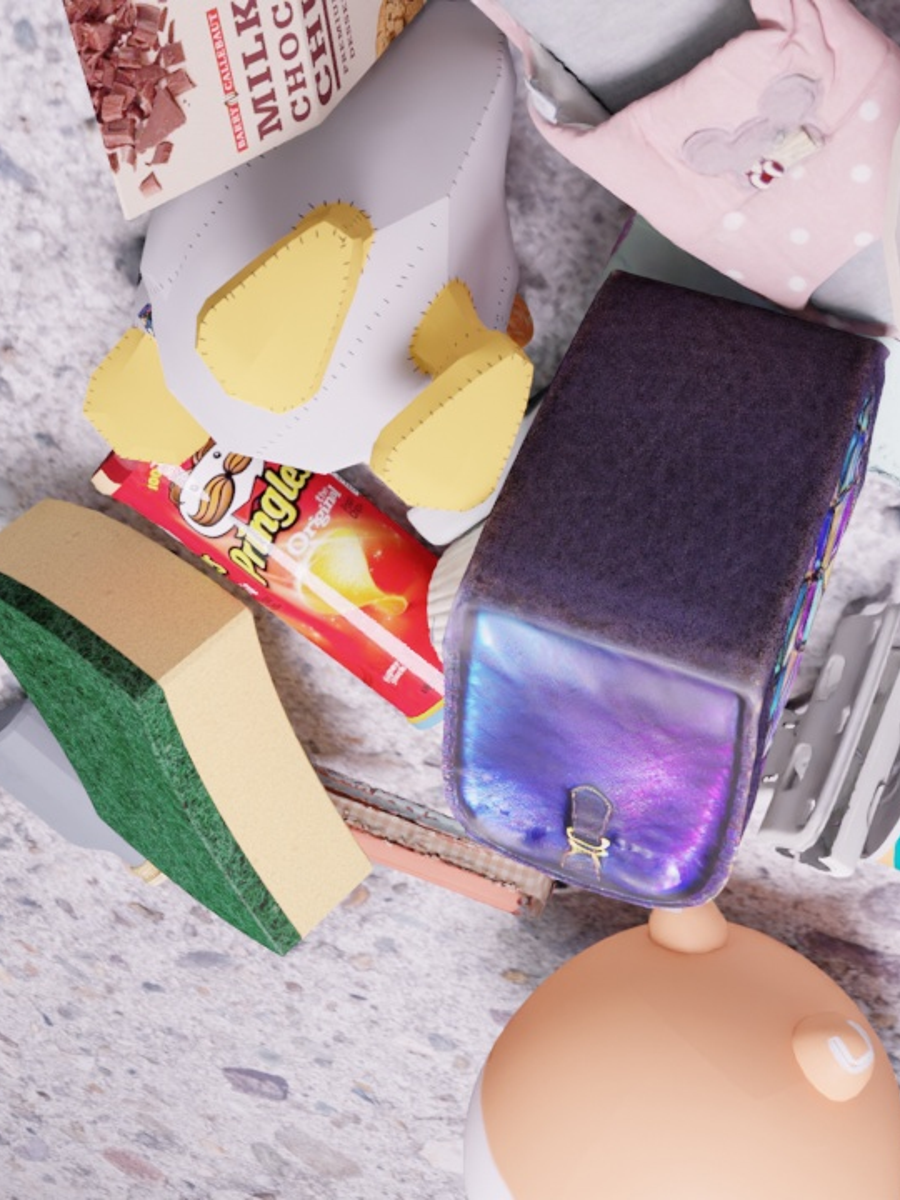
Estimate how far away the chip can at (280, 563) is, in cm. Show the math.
Edges: (105, 459), (442, 708)
Actual span across the view ≈ 21.7 cm
Apparent span = sqrt((442 - 105)^2 + (708 - 459)^2) = 419 px
Focal length ≈ 1530 px
Distance = focal length * actual span / apparent span = 1530 * 21.7 / 419 = 79.2 cm
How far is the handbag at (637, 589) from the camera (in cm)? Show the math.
Edges: (738, 303), (548, 875)
Actual span across the view ≈ 25.1 cm
Apparent span = sqrt((738 - 548)^2 + (875 - 303)^2) = 603 px
Distance = focal length * actual span / apparent span = 1530 * 25.1 / 603 = 63.7 cm
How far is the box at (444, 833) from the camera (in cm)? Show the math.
Edges: (331, 801), (554, 887)
Actual span across the view ≈ 15.5 cm
Apparent span = sqrt((554 - 331)^2 + (887 - 801)^2) = 239 px
Distance = focal length * actual span / apparent span = 1530 * 15.5 / 239 = 99.2 cm
